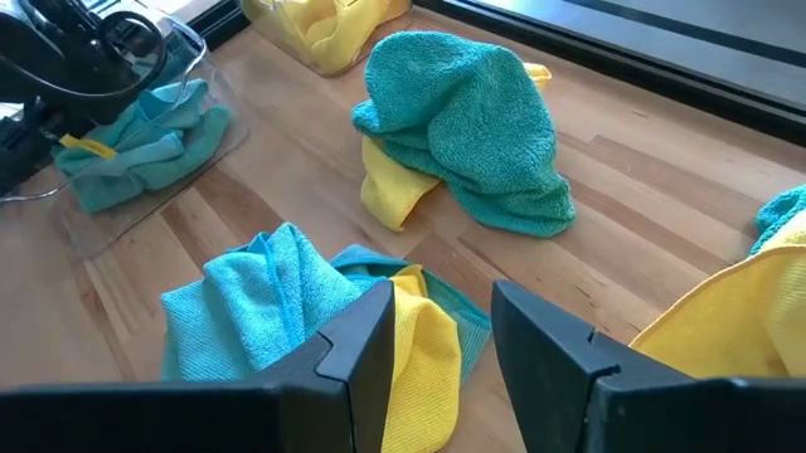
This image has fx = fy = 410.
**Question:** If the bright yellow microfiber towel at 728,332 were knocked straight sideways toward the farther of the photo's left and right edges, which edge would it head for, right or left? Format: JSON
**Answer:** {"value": "left"}

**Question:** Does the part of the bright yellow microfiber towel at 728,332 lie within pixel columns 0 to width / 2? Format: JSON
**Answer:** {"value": "no"}

